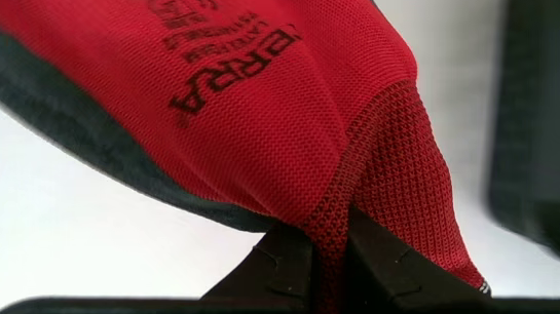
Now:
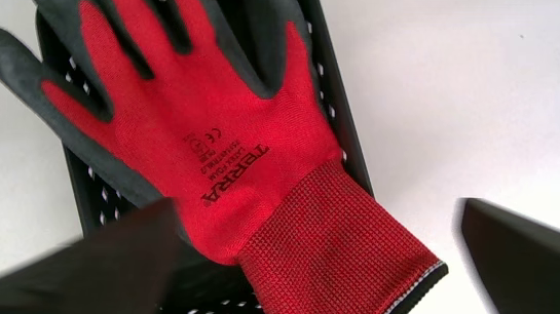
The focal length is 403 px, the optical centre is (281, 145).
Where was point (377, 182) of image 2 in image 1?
out of view
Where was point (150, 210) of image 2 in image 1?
on the gripper
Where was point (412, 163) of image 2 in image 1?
out of view
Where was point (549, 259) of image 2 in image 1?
on the gripper
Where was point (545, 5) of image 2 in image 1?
out of view
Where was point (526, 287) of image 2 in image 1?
on the gripper
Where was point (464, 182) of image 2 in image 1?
out of view
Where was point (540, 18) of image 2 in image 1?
out of view
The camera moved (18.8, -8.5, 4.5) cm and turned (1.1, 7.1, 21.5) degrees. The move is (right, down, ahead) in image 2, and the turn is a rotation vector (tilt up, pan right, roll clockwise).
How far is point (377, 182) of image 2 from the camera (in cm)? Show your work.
In image 1: out of view, so can't triangulate
Depth by eye ≈ 27.3 cm
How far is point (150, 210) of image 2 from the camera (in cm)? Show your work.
In image 1: it moves with the camera, so can't triangulate
Depth by eye ≈ 9.3 cm
